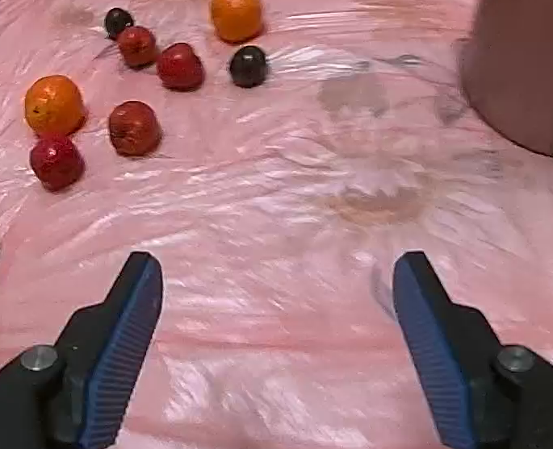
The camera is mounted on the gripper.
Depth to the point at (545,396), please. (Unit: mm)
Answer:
68 millimetres
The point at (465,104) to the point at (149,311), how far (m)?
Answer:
0.275 metres
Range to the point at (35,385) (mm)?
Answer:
73 millimetres
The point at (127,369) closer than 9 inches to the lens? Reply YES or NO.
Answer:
YES
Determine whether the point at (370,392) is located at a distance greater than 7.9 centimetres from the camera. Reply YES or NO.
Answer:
YES
